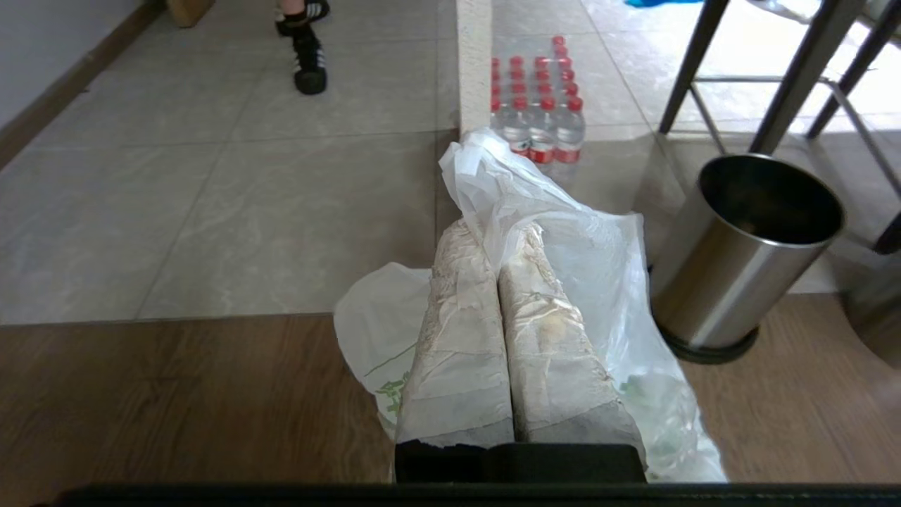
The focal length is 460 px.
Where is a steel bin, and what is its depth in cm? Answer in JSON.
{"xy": [746, 254], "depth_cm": 62.5}
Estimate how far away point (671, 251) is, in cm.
74.8
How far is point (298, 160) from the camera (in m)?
1.25
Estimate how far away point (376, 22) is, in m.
1.84
